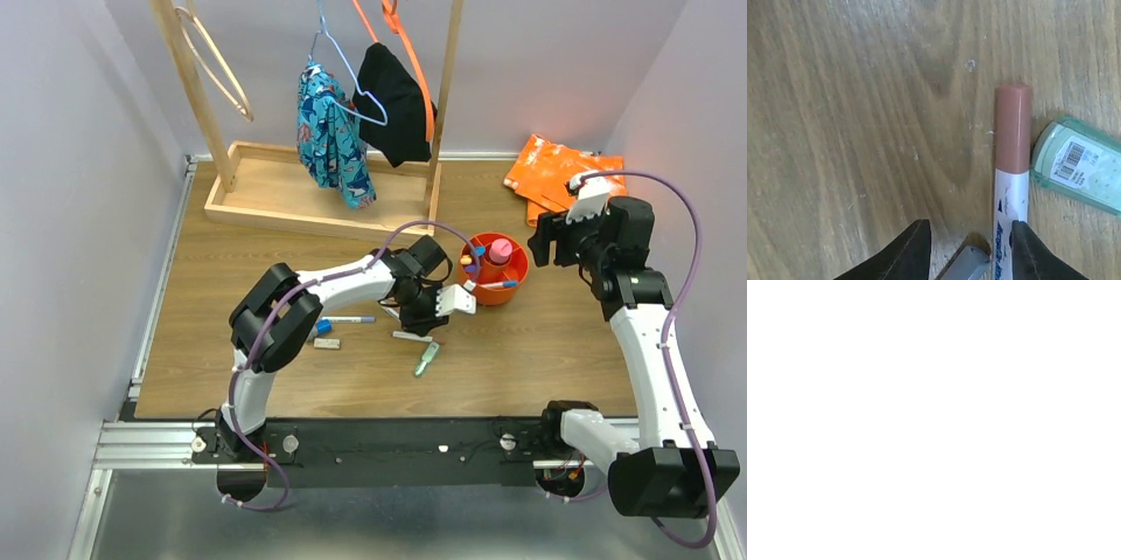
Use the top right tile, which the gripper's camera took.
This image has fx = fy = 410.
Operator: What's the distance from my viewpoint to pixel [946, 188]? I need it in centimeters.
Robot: About 15.9 centimeters.
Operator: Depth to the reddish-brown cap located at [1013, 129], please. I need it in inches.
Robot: About 5.8 inches from the camera.
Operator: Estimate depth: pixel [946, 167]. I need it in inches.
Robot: Approximately 6.2 inches.
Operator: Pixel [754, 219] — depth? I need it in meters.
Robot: Its depth is about 0.165 meters.
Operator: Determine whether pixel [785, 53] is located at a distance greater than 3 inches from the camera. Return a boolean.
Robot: True
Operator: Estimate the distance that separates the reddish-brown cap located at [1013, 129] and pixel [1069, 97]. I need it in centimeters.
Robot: ~2.5 centimeters
